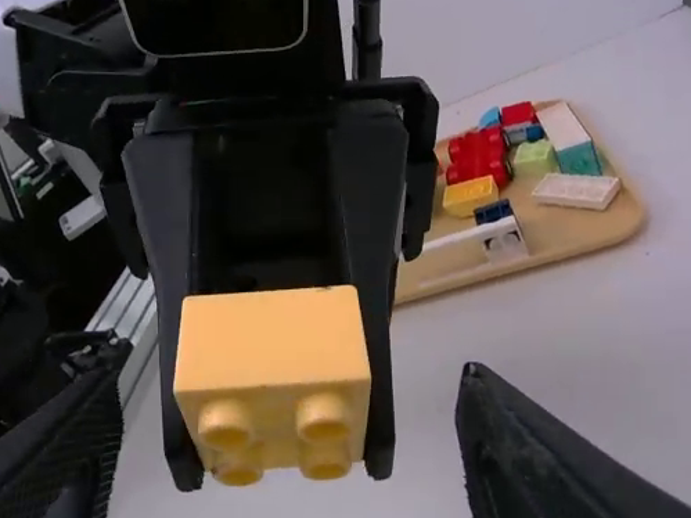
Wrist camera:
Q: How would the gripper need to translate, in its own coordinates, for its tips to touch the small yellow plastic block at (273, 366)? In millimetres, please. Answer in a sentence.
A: The gripper-frame move from the fingertips to the small yellow plastic block at (273, 366) is 2 millimetres left, 12 millimetres up and 5 millimetres back.
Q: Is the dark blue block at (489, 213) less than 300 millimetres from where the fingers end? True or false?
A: false
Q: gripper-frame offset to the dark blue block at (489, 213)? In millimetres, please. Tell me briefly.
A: Move 175 millimetres right, 144 millimetres down and 343 millimetres forward.
